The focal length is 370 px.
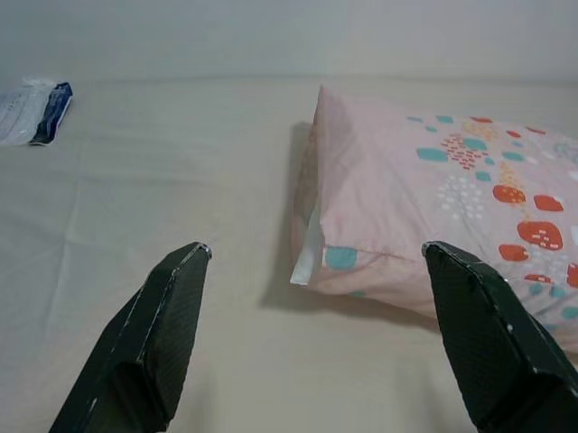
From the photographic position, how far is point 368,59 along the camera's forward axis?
2.951 feet

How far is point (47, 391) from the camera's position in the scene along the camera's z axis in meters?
0.399

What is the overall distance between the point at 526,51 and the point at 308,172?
820 millimetres

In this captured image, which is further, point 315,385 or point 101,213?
point 101,213

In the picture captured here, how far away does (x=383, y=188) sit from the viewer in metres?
0.392

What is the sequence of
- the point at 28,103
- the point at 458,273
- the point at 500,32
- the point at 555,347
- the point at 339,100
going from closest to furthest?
1. the point at 555,347
2. the point at 458,273
3. the point at 339,100
4. the point at 28,103
5. the point at 500,32

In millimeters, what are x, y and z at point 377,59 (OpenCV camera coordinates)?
(207, -386, 903)

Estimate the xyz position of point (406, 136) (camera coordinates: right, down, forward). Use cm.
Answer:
(14.3, -10.0, 46.1)

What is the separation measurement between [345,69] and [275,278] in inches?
25.06

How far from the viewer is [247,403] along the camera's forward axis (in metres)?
0.378

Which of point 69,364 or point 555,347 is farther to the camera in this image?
point 69,364

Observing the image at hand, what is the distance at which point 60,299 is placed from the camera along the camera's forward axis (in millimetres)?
477

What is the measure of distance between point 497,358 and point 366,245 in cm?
28.5

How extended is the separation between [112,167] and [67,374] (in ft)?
1.203

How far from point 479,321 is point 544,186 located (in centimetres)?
43.8

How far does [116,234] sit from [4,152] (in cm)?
34.6

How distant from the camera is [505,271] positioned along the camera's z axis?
364 millimetres

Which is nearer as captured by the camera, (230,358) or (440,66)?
(230,358)

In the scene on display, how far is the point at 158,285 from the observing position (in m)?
0.081

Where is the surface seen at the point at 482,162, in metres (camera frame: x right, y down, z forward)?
(0.230, -0.065, 0.444)

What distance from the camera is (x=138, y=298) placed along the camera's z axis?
0.255 feet

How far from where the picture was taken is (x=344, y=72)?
0.914m

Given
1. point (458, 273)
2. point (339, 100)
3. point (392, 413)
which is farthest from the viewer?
point (339, 100)
